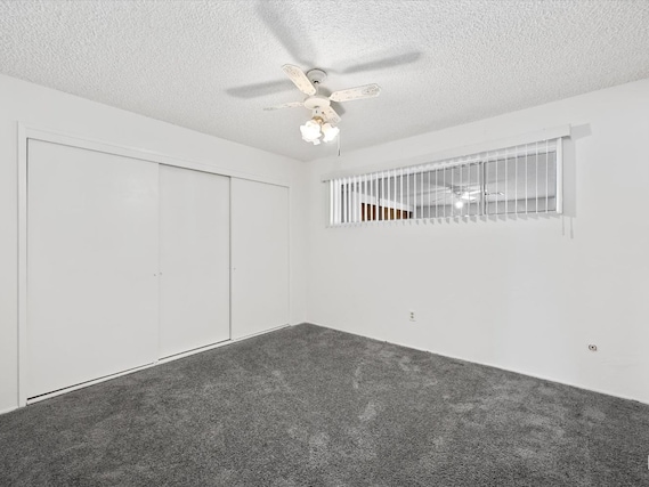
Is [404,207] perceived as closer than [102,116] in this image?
No

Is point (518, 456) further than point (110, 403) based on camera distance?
No

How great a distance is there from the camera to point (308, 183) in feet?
15.8

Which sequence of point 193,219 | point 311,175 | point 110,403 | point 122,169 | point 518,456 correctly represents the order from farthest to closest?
1. point 311,175
2. point 193,219
3. point 122,169
4. point 110,403
5. point 518,456

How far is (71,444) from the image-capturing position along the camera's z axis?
76.5 inches

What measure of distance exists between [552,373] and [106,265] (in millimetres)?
4104

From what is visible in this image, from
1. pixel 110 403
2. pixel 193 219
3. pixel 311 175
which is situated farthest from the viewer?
pixel 311 175

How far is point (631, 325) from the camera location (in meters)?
2.42

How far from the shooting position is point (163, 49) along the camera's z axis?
203cm

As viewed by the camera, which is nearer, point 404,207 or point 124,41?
point 124,41

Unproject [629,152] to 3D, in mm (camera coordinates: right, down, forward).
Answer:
(2390, -714, 2437)

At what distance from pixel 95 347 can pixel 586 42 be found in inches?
171

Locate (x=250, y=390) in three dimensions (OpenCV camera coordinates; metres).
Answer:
(-0.62, 1.23, 2.62)

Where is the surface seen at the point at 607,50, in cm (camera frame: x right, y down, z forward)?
(183, -124, 201)

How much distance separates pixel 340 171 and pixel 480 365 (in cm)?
284

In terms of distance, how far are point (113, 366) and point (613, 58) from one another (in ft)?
15.2

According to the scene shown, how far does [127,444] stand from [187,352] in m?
1.59

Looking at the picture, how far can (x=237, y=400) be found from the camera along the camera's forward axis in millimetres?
2460

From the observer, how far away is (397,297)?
3782 mm

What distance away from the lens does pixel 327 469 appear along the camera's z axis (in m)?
1.71

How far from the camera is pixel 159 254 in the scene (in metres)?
3.25

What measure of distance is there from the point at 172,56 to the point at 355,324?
11.3 feet

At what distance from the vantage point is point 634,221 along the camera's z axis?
2.41 metres
